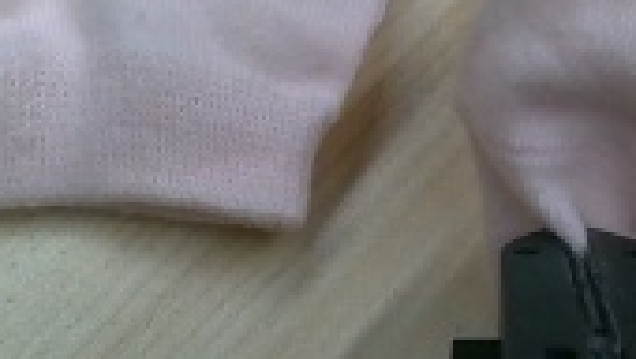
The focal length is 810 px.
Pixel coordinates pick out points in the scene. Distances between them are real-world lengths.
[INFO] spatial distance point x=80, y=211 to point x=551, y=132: 6.7 cm
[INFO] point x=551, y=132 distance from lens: 9.3 cm
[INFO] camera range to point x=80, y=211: 12.2 cm
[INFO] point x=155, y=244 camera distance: 12.0 cm
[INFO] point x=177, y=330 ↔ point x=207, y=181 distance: 2.1 cm
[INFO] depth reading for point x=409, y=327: 11.6 cm
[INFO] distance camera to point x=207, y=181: 11.0 cm
